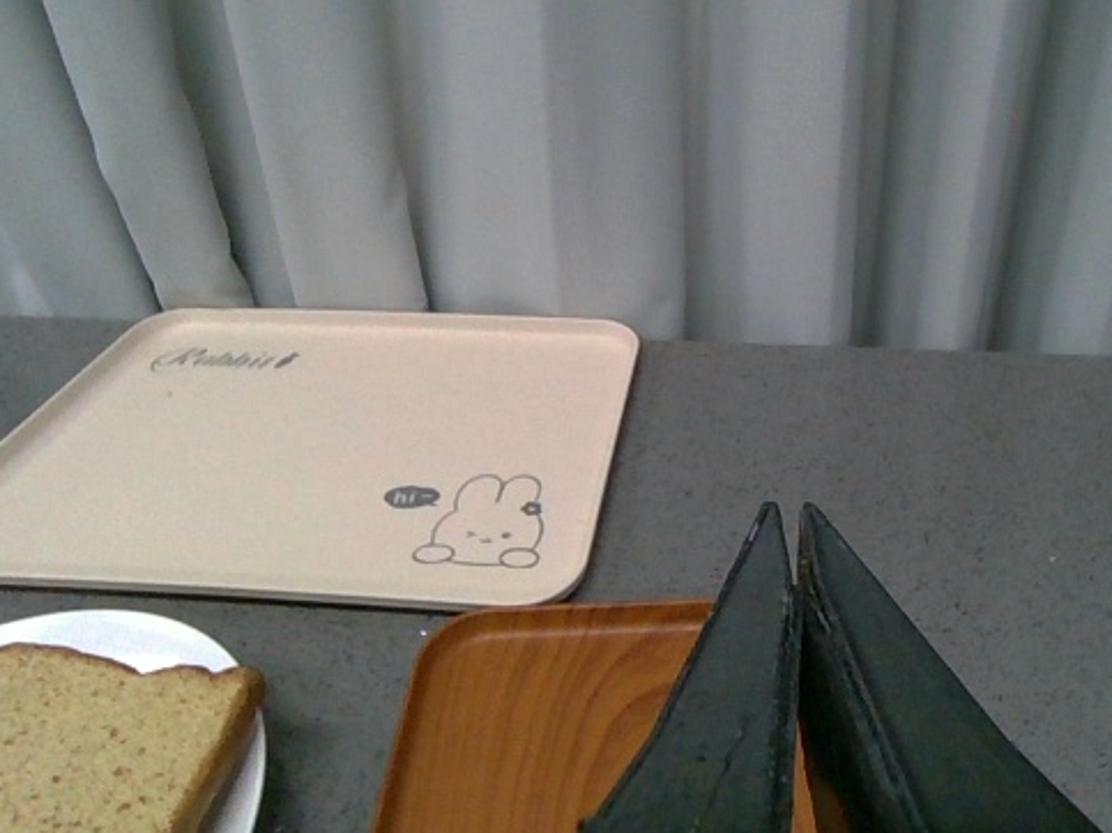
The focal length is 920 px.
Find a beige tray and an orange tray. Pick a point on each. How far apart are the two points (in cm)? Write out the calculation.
Beige tray: at (408, 459), depth: about 55.9 cm
Orange tray: at (532, 700), depth: about 40.9 cm
Offset in the image plane: about 13.3 cm
Depth offset = 55.9 - 40.9 = 15.0 cm
Distance = sqrt(offset in the image plane^2 + depth offset^2) = sqrt(13.3^2 + 15.0^2) = 20.0 cm
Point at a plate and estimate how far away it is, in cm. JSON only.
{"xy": [143, 640], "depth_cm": 40.7}
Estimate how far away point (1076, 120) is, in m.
0.602
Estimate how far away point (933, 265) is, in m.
0.644
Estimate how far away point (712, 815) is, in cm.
6.0
